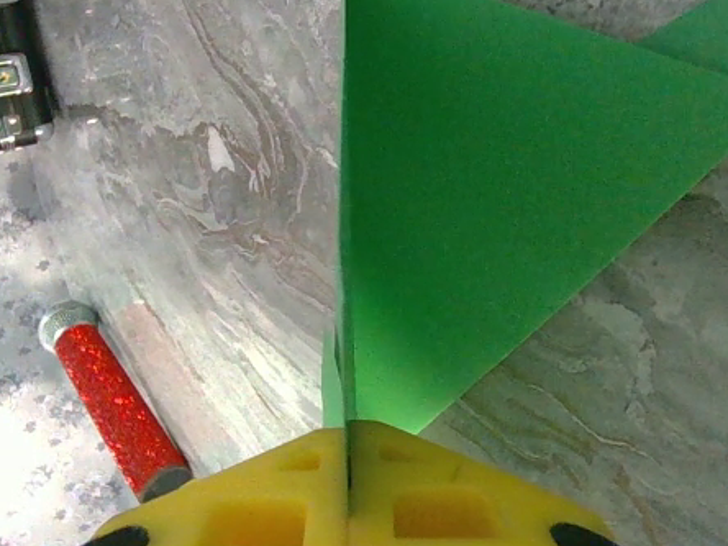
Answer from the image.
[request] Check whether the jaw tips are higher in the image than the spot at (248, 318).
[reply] no
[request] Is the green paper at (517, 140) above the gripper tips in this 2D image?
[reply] yes
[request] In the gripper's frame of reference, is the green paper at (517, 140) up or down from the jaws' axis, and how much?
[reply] up 3.7 cm
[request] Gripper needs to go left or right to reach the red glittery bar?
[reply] left
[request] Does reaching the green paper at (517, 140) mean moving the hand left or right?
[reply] right
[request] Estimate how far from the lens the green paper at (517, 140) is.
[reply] 10.9 cm
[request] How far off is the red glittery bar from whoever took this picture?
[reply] 45.4 cm
